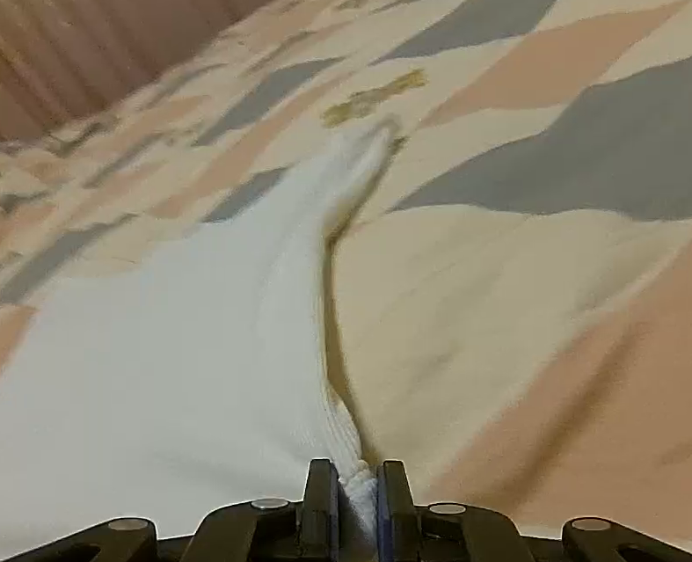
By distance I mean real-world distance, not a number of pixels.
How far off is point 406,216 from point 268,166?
0.230m

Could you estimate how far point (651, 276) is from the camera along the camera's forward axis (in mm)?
189

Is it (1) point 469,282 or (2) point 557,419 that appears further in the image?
(1) point 469,282

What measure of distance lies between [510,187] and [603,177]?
41 mm

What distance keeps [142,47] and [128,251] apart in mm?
1697

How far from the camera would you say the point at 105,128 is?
3.996 ft

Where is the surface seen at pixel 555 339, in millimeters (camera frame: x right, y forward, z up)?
(64, 190, -17)

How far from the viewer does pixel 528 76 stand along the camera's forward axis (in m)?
0.373

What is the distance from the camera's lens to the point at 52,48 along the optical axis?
6.339ft

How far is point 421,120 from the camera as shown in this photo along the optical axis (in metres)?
0.403

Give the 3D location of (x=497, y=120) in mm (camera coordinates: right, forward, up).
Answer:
(82, 344, 89)

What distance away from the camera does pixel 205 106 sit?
832 mm

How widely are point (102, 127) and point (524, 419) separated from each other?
4.092 ft

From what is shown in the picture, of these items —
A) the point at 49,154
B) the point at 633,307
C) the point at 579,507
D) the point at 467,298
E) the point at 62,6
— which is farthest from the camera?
the point at 62,6

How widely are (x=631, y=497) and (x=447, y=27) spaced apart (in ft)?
1.496

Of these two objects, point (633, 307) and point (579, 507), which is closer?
point (579, 507)

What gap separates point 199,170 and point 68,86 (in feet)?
5.683

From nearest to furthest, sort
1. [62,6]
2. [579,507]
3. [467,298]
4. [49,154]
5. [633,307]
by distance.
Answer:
1. [579,507]
2. [633,307]
3. [467,298]
4. [49,154]
5. [62,6]

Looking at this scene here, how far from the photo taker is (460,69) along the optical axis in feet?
1.433

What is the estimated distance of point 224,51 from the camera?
114.7 centimetres

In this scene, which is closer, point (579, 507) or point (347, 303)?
point (579, 507)

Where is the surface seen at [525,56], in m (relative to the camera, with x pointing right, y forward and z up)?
(0.117, 0.403, 0.151)

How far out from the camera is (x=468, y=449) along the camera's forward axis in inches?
6.99
